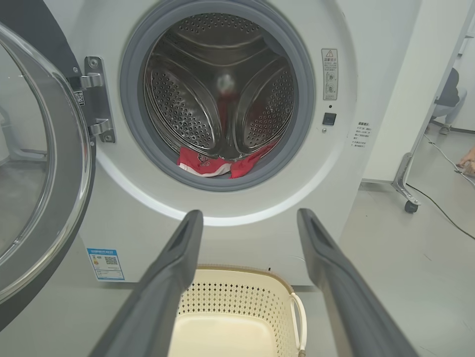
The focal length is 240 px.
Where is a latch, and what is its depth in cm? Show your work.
Position in the image: (90, 94)
Edge pixels: (85, 58), (98, 136)
Size in the image = sqrt((98 - 85)^2 + (136 - 58)^2) = 79 px
Actual size ≈ 12.3 cm
Depth = focal length * actual size / size in the image = 240 * 12.3 / 79 = 37.4 cm
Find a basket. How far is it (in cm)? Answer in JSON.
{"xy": [235, 321], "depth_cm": 57.0}
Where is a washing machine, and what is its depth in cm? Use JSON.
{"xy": [125, 93], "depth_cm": 40.6}
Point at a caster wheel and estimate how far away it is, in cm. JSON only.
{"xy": [411, 207], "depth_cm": 111.5}
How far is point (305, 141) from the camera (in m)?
0.46
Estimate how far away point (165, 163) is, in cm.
47.2
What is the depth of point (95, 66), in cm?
37.9
